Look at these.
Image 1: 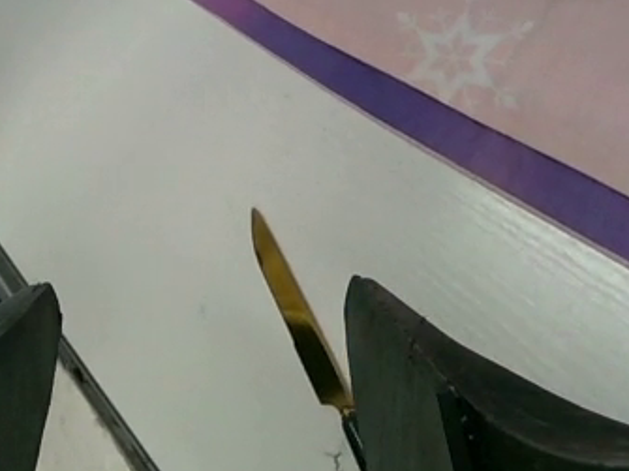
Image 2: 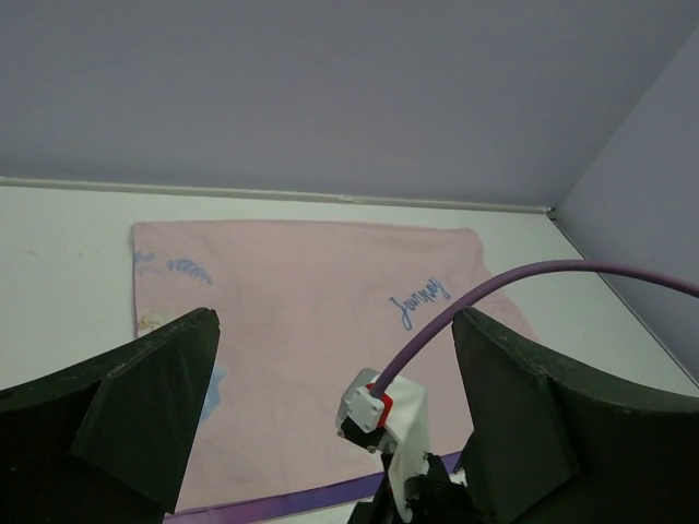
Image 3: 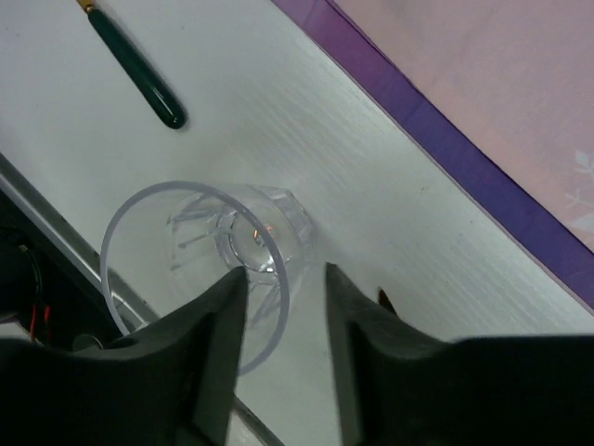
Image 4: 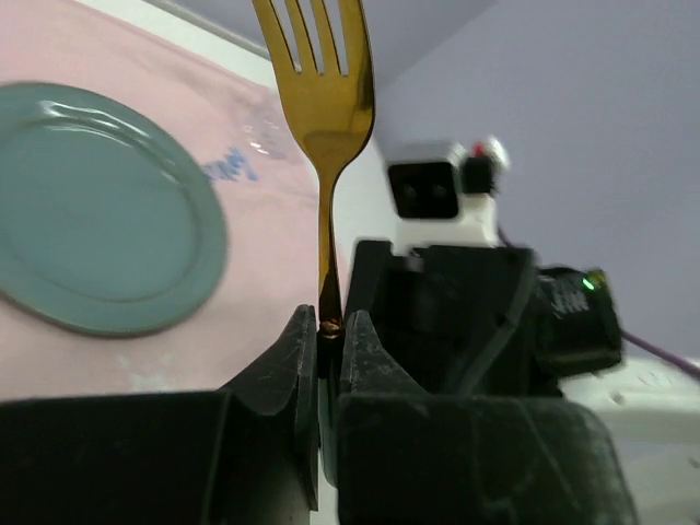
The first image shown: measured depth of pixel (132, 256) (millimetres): 416
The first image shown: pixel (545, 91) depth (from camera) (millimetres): 309
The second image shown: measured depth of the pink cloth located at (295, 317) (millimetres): 564
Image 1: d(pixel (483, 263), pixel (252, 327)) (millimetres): 116
